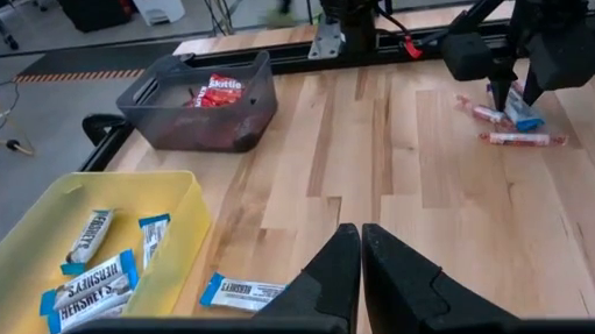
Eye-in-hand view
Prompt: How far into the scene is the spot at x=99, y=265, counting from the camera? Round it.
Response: 0.42 m.

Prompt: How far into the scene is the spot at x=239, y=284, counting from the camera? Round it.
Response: 0.36 m.

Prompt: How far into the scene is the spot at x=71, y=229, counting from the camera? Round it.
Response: 0.47 m.

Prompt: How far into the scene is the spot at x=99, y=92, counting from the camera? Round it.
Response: 2.77 m.

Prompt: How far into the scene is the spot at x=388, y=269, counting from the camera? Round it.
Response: 0.07 m.

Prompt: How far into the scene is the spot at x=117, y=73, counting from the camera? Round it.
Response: 2.93 m.

